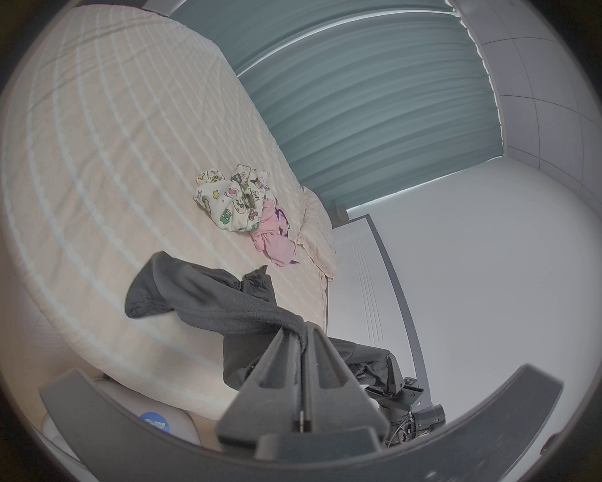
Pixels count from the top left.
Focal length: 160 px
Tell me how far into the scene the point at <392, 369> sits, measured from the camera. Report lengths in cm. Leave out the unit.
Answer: 19.4
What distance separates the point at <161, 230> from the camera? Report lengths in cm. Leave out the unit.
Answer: 27.8
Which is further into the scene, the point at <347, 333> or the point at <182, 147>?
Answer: point at <347, 333>
